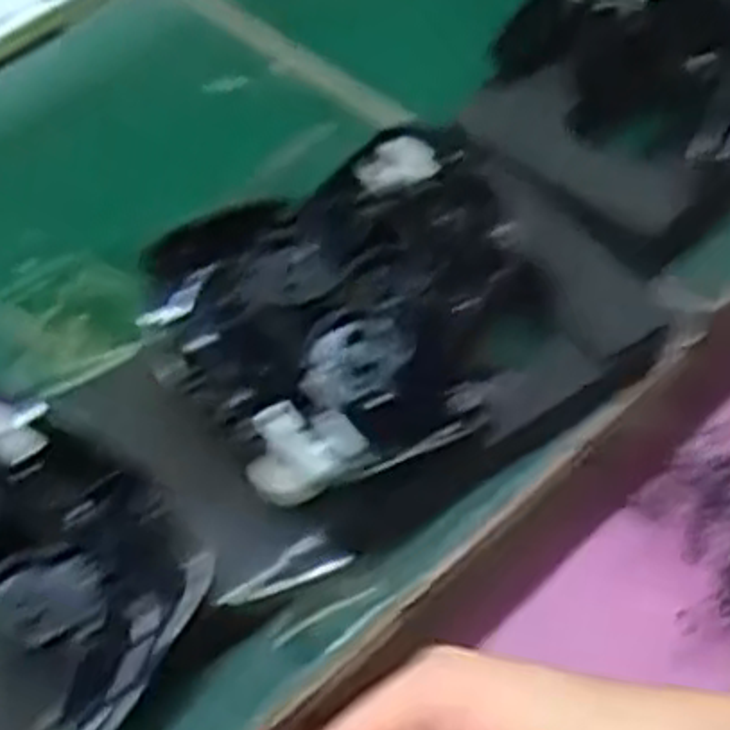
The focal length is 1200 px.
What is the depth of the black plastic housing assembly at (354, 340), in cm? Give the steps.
Edges: (164, 369), (500, 208)
Real span: about 15.4 cm
Apparent span = sqrt((500 - 164)^2 + (369 - 208)^2) = 373 px
Depth = focal length * real span / apparent span = 1200 * 15.4 / 373 = 49.5 cm
